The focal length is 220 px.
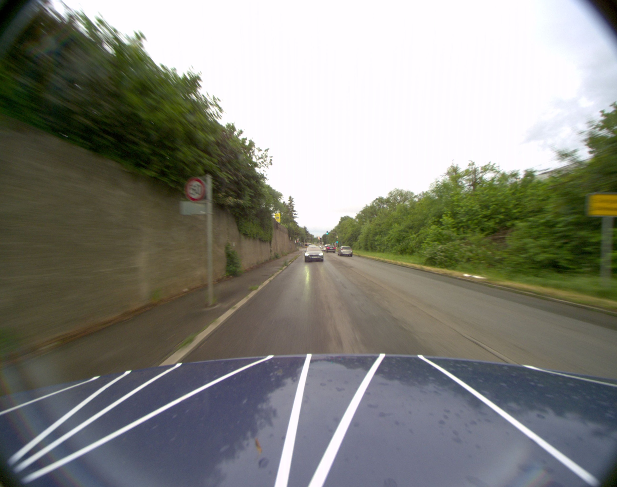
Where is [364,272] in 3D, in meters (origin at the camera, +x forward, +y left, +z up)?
(11.87, -3.02, -1.48)

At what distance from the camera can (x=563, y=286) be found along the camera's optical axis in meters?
7.57

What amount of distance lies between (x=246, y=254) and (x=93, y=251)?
376 inches

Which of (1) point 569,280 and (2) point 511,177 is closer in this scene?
(1) point 569,280

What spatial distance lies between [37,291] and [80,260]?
2.57ft

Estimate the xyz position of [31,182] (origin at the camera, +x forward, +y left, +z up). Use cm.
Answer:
(325, 419, 95)

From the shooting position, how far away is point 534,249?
9.20 m

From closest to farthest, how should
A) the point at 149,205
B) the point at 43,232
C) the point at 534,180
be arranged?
the point at 43,232 → the point at 149,205 → the point at 534,180

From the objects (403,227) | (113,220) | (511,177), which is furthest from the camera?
(403,227)

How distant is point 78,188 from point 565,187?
1531cm

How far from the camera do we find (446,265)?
14.2m

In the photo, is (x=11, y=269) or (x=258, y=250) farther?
(x=258, y=250)

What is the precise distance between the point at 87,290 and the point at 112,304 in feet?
1.80

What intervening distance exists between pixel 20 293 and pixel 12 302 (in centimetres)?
14

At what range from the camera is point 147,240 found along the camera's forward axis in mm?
5445

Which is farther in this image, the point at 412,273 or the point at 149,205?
the point at 412,273

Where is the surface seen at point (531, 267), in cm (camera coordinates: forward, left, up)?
(969, -992, -96)

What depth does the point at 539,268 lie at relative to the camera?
9253mm

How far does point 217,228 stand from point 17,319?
6864 mm

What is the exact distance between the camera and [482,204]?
17.0 meters

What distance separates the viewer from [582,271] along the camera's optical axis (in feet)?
25.8

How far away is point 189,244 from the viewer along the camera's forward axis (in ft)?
24.1

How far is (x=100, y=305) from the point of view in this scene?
4.14 metres
